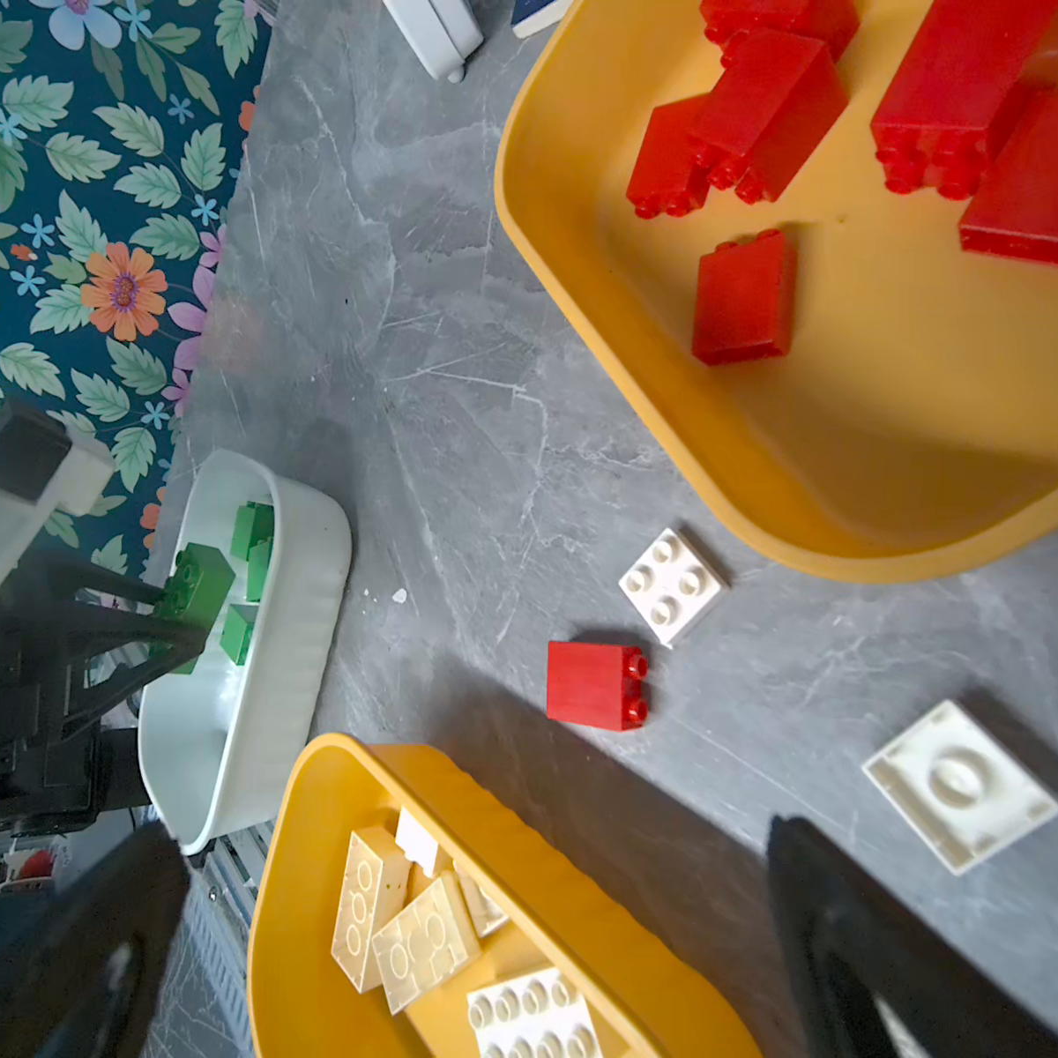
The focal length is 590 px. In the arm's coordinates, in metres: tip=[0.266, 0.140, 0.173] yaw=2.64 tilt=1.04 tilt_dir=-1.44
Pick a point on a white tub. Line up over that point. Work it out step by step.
White tub: at (244, 714)
Spot straight below the gripper: (793, 770)
Offset right in the image ≈ -0.290 m
Offset up in the image ≈ 0.017 m
Image right, in the arm's axes = (cos(yaw), sin(yaw)) = (cos(2.64), sin(2.64)) = (-0.877, 0.481)
Image up, in the arm's axes = (-sin(yaw), cos(yaw)) = (-0.481, -0.877)
Move = offset right × image right + offset up × image up = -0.290 × (-0.877, 0.481) + 0.017 × (-0.481, -0.877) = (0.246, -0.154) m
Target = tip + move = (0.266, 0.140) + (0.246, -0.154) = (0.512, -0.014) m
Length of the move = √(0.246² + (-0.154)²) = 0.290 m
Lined up before moving (within 0.02 m)? 0.290 ≥ 0.02, so no
